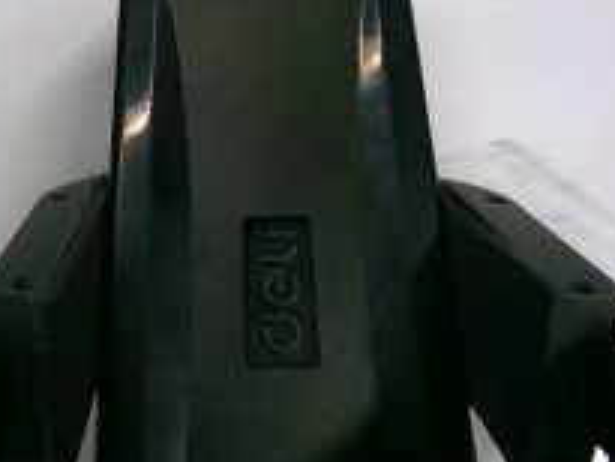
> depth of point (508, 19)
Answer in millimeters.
145mm
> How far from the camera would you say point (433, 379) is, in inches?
3.1in
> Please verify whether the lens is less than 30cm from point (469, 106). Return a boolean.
true
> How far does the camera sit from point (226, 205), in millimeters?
82mm
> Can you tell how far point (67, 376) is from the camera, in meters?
0.069m
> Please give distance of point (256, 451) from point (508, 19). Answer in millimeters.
112mm
